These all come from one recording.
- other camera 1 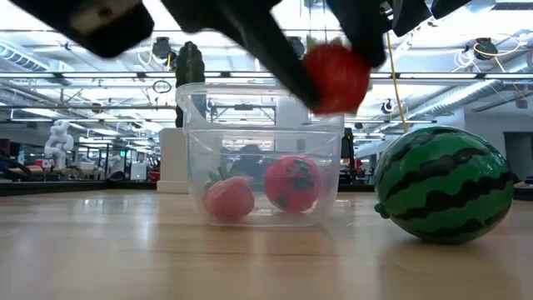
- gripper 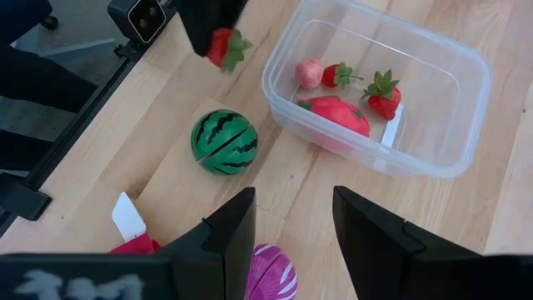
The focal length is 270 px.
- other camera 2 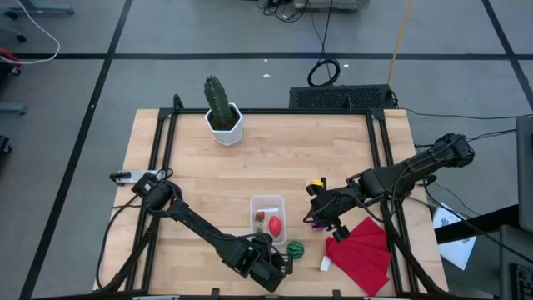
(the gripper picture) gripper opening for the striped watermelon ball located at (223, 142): 2.3 inches
